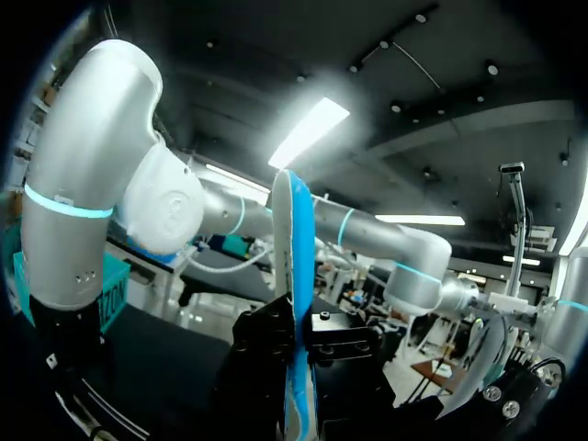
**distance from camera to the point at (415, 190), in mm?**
2980 mm

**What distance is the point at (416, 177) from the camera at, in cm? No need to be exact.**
273 cm

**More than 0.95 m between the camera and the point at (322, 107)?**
Yep

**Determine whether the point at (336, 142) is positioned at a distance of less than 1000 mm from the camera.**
Nope

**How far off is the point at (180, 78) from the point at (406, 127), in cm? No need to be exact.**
350 cm

